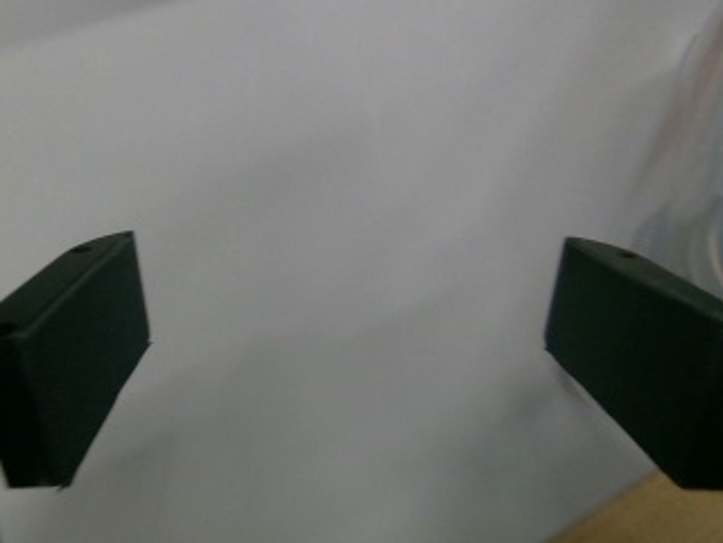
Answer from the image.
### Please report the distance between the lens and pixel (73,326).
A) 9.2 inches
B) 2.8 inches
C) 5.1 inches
B

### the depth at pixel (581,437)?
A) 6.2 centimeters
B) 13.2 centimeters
B

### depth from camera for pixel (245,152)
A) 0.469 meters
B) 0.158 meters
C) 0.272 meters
B

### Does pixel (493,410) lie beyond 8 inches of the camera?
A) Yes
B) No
B

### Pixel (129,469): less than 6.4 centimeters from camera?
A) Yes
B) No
B

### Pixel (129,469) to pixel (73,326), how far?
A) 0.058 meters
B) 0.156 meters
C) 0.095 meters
A

